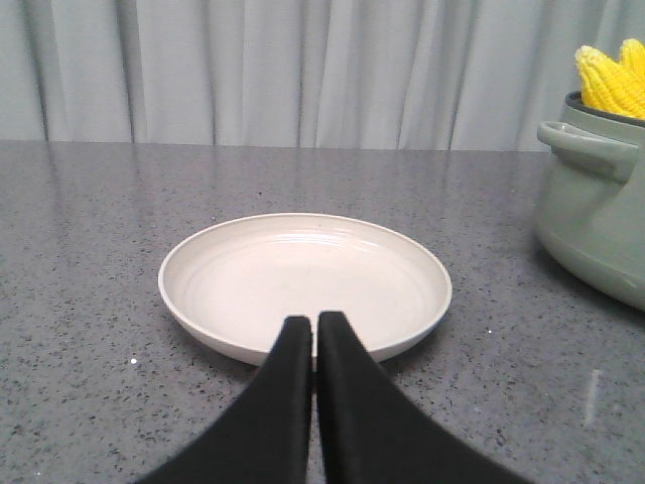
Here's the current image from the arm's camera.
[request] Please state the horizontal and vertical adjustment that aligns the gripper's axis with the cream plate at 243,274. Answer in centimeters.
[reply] Left by 4.8 centimeters, down by 10.5 centimeters.
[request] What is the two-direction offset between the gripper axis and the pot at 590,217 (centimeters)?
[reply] Right by 20.1 centimeters, down by 5.7 centimeters.
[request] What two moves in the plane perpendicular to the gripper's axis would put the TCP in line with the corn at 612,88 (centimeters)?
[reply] Right by 22.7 centimeters, up by 2.6 centimeters.
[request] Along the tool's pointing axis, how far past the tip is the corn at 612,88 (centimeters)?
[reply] Approximately 28.0 centimeters.
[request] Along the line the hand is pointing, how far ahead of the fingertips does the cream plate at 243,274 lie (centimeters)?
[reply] Approximately 23.6 centimeters.
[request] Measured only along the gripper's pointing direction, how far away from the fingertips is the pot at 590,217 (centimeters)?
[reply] Approximately 23.0 centimeters.
